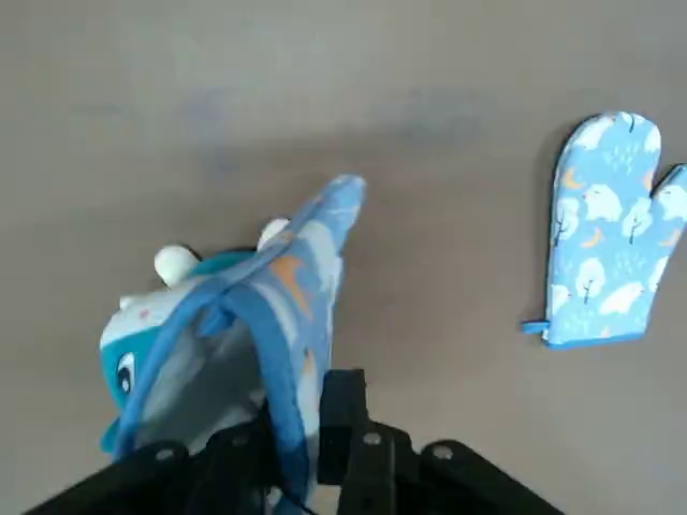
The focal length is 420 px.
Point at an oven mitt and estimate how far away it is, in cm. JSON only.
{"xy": [616, 227], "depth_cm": 43.7}
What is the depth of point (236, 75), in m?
0.354
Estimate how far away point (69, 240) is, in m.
0.385
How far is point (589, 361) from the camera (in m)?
0.525
